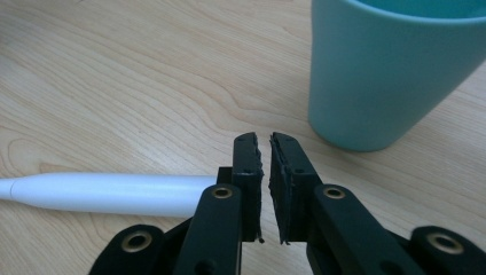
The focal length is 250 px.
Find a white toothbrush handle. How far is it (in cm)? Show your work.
Location: (150, 195)
Edges: (106, 212), (107, 173)
Apparent size = √((107 − 106)² + (212 − 173)²) = 39 px
Actual size ≈ 2.4 cm
Distance from the camera = focal length × actual size ÷ apparent size = 250 × 2.4 ÷ 39 = 15.4 cm
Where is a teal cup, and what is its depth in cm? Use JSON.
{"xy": [399, 49], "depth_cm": 9.4}
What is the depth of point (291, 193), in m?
0.07
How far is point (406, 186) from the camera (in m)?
0.15
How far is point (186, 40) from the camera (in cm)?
25.5
